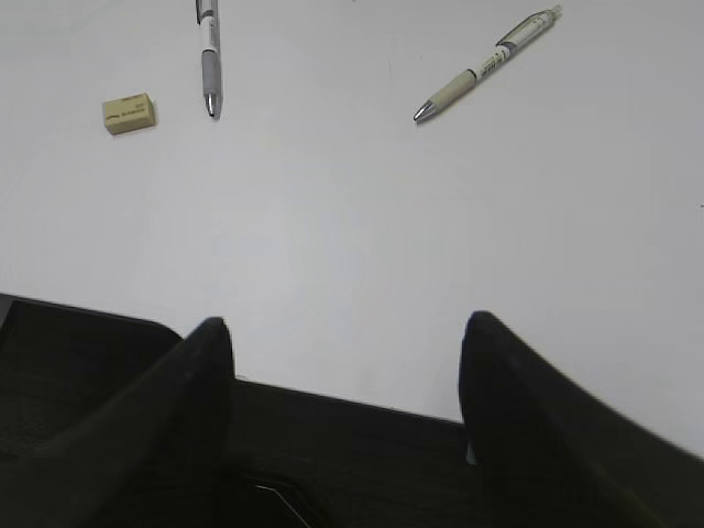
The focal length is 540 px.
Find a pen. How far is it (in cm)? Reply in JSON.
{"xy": [541, 21], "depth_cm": 39.8}
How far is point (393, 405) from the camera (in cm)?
30.7
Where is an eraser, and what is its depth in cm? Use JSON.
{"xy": [125, 114], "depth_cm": 37.9}
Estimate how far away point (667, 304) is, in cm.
32.2
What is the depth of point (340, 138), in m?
0.377
